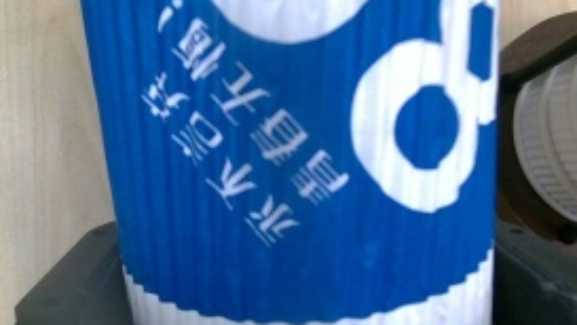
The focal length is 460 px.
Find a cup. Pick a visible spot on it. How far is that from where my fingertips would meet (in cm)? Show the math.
Where the fingertips would meet: pixel (295, 251), depth ≈ 11.2 cm
Cup: pixel (288, 176), depth ≈ 4.5 cm
Ahead = object depth − fingertip depth = 4.5 − 11.2 = -6.7 cm
Right of the fingertips ≈ -0.6 cm
Down from the fingertips ≈ -1.2 cm
Distance = √(ahead² + right² + down²) = √((-6.7)² + (-0.6)² + (-1.2)²) = 6.8 cm
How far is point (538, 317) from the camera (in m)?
0.062
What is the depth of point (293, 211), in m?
0.046
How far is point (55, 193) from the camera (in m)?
0.179
